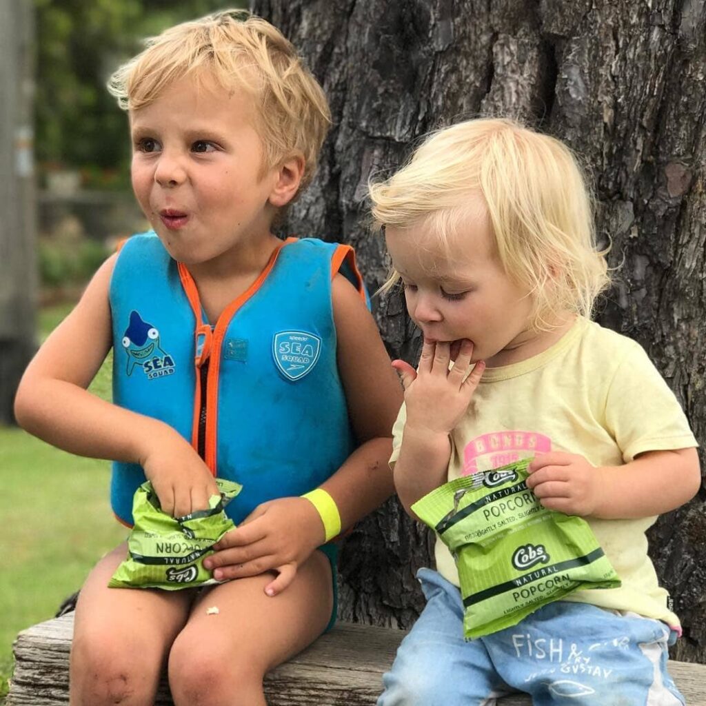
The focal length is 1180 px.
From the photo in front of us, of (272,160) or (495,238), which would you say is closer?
(495,238)

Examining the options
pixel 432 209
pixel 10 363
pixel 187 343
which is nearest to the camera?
pixel 432 209

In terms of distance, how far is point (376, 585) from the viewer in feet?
9.37

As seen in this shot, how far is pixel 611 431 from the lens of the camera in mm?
2102

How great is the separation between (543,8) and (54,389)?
1340mm

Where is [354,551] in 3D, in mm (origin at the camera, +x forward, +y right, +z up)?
(2881, 3, -485)

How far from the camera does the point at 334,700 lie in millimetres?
2244

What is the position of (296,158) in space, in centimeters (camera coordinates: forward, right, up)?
(251, -12, 41)

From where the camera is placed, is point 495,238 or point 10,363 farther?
point 10,363

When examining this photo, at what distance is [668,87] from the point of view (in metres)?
2.55

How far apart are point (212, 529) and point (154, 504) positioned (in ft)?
0.42

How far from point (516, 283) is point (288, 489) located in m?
0.70

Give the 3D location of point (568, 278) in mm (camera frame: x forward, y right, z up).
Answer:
(2148, 393, 136)

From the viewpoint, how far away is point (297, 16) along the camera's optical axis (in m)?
2.96

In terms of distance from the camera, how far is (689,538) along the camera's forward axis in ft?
8.64

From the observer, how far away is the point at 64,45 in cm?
2244

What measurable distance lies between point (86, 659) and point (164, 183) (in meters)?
0.92

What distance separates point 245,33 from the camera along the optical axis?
2.47 meters

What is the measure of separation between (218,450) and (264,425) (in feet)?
0.36

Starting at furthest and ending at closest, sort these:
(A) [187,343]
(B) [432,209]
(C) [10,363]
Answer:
(C) [10,363] → (A) [187,343] → (B) [432,209]

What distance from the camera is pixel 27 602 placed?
467 centimetres

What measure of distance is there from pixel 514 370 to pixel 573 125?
0.70 meters

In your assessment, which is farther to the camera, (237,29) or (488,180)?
(237,29)
